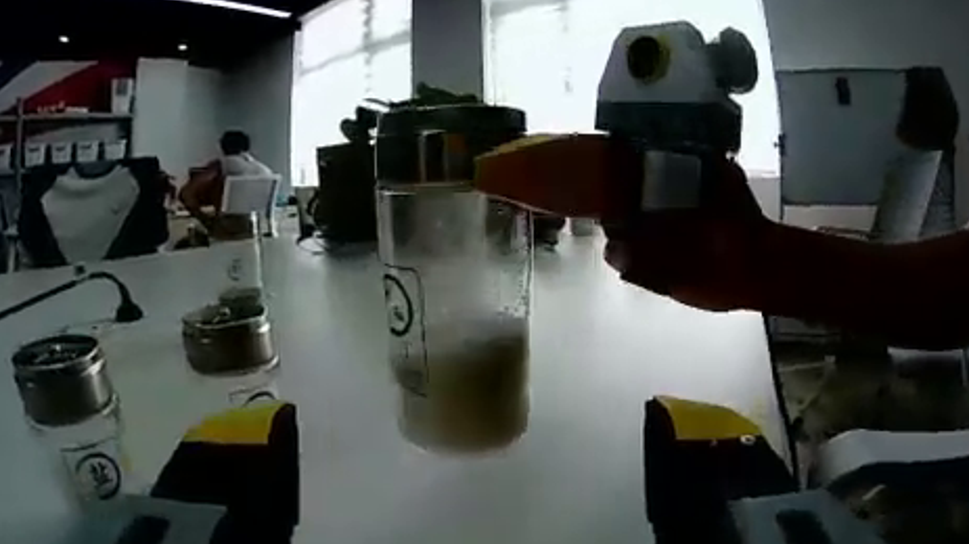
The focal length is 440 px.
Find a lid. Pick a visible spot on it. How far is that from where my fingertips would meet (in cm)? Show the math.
Where the fingertips would meet: at (466, 384), depth ≈ 12.4 cm
Lid: at (425, 143), depth ≈ 12.6 cm
Forward = object depth - fingertip depth = 12.6 - 12.4 = 0.2 cm
Right of the fingertips ≈ -1.2 cm
Down from the fingertips ≈ -7.1 cm
Distance = √(forward² + right² + down²) = √(0.2² + (-1.2)² + (-7.1)²) = 7.2 cm
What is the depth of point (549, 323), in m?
0.43
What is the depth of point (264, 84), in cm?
434.7
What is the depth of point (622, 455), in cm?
19.6
